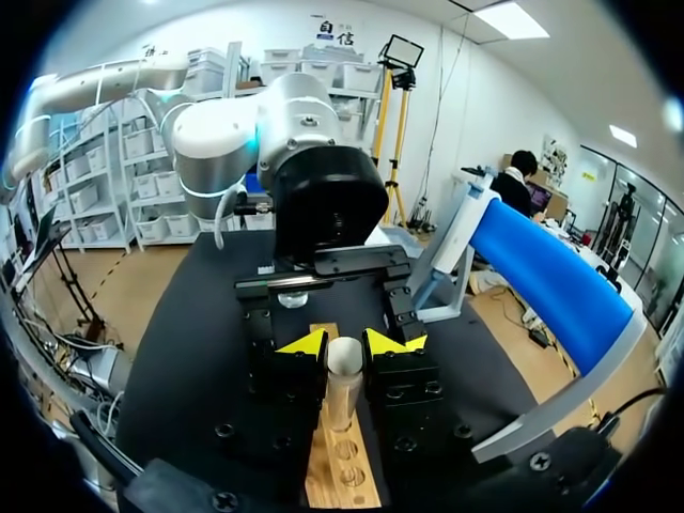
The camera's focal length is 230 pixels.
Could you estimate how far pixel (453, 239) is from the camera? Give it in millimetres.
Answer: About 251 mm.
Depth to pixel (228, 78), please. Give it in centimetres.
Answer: That's 112.5 cm.
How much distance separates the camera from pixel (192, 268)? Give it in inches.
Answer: Its depth is about 18.3 in.
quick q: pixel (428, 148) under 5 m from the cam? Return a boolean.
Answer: True
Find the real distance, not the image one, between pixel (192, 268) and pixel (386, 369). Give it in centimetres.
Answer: That's roughly 55.5 cm.
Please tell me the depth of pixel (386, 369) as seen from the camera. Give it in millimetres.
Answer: About 76 mm from the camera.
